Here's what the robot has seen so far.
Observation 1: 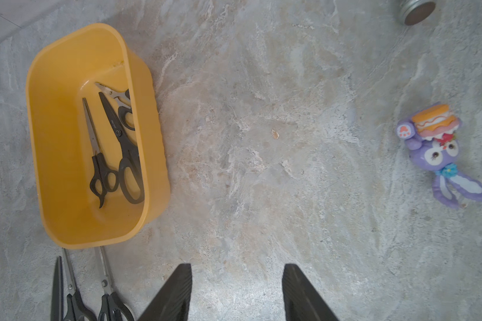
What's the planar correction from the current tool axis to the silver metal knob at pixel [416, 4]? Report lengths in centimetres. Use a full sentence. To line the gripper up with the silver metal knob at pixel [416, 4], it should move 17.3 cm to the right and 12.9 cm up.
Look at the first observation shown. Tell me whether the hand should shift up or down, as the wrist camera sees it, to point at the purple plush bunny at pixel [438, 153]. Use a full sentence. From the wrist cam's viewpoint, getting the tool on the purple plush bunny at pixel [438, 153] means going up.
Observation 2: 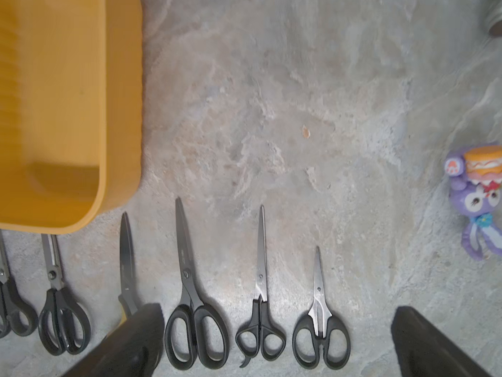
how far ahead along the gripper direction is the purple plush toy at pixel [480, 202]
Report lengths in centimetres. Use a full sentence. The along-axis distance from the fingertips to the purple plush toy at pixel [480, 202] works out to 10.9 cm.
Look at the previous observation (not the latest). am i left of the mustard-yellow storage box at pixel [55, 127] No
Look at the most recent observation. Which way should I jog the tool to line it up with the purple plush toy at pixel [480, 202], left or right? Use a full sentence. In the photo, the purple plush toy at pixel [480, 202] is found to the right of the gripper.
